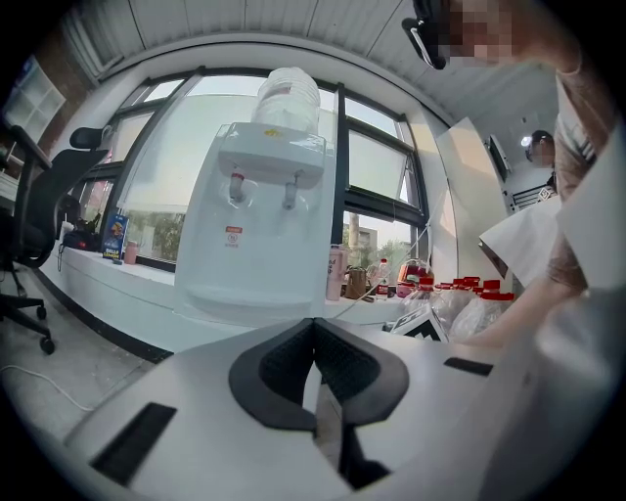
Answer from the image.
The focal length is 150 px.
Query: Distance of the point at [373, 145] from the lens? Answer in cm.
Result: 123.3
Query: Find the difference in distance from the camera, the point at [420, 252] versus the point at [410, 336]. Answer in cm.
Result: 105.9
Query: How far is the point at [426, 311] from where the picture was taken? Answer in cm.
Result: 15.3
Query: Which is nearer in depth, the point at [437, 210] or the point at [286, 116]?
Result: point at [286, 116]
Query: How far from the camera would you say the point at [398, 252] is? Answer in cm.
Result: 128.1
